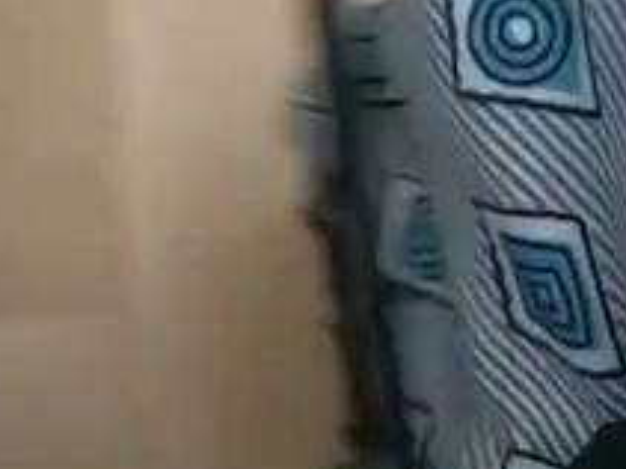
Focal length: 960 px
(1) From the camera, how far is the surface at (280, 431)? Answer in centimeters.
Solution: I'd estimate 22.9 cm.
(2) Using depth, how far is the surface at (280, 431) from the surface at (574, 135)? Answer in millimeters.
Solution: Estimated: 147 mm.
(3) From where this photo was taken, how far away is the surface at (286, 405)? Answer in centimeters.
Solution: It's 23.0 cm away.
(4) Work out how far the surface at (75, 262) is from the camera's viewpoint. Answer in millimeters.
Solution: Depth: 225 mm.
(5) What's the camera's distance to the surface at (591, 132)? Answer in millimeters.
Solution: Estimated at 95 mm.
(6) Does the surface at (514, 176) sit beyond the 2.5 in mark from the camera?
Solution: Yes
